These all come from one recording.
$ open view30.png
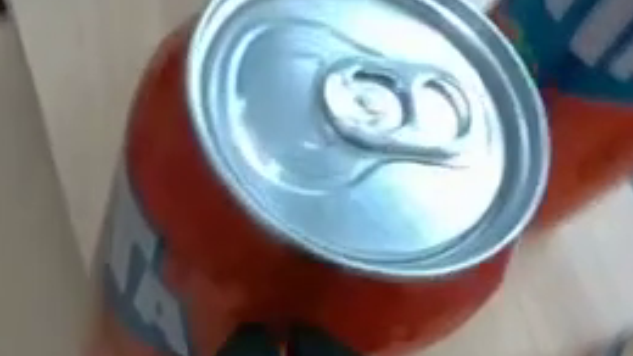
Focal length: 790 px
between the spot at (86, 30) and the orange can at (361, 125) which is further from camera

spot at (86, 30)

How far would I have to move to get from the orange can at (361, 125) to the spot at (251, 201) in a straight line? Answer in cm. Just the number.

2.0

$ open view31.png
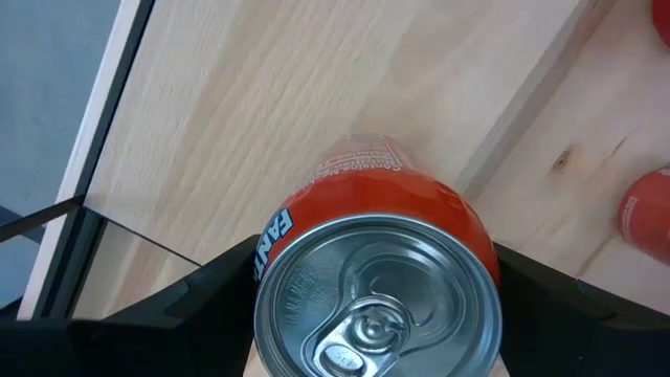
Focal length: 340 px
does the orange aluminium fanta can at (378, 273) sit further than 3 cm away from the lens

Yes.

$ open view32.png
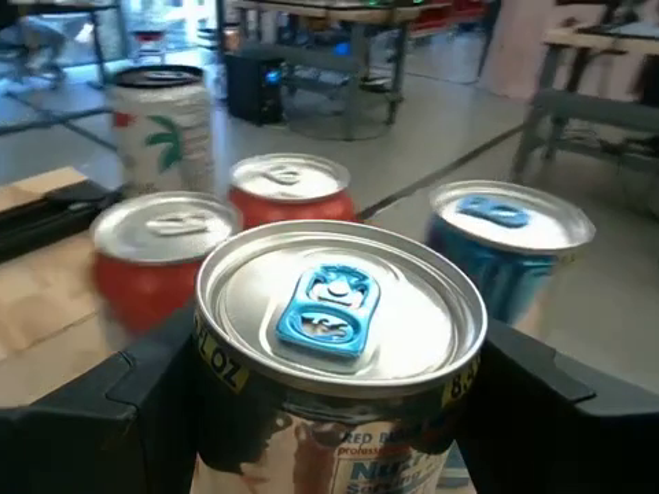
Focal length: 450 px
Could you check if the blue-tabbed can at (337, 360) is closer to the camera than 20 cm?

Yes.

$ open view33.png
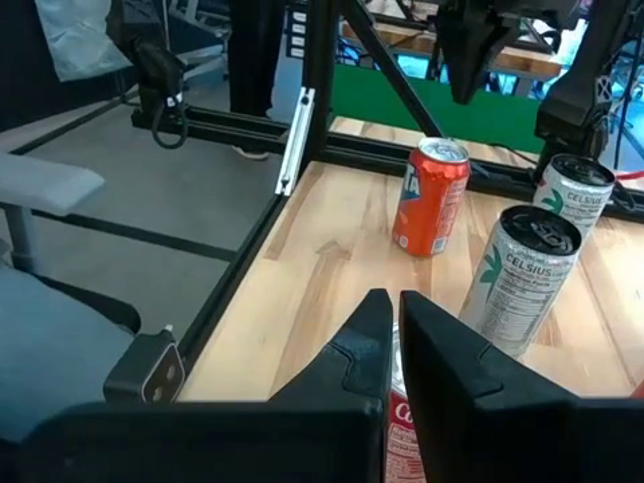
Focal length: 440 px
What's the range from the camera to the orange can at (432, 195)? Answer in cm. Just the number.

43.8

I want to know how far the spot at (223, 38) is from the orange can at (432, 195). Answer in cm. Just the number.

326.1

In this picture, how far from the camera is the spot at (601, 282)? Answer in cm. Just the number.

48.3

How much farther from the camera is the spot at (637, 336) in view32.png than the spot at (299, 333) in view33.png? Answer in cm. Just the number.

126.3

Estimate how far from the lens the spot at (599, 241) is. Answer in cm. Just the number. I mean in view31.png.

26.1

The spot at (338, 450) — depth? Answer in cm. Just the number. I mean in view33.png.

3.6

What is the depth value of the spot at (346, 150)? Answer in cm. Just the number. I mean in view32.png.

307.2

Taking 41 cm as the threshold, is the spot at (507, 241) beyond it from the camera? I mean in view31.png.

No.

